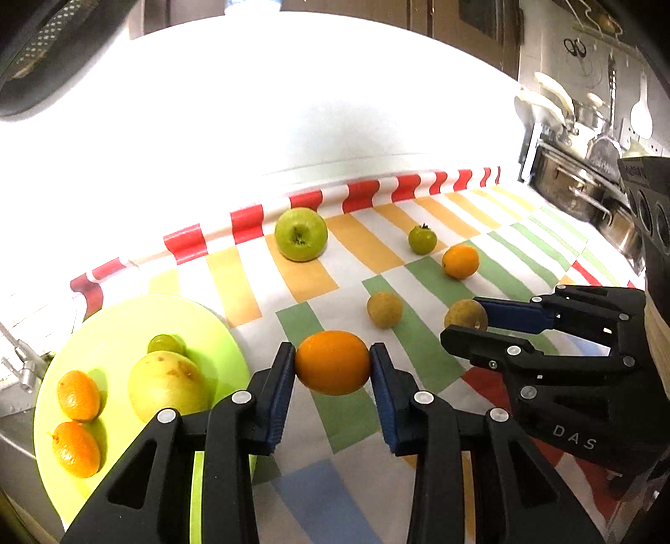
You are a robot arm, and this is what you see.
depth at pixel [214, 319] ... 17 cm
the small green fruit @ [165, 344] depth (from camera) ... 14 cm
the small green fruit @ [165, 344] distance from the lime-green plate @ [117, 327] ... 8 cm
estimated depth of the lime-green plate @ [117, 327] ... 16 cm
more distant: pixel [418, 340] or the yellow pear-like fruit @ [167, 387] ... Pixel [418, 340]
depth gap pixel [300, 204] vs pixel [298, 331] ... 8 cm
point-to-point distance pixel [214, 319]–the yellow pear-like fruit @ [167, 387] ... 7 cm
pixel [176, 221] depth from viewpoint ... 23 cm
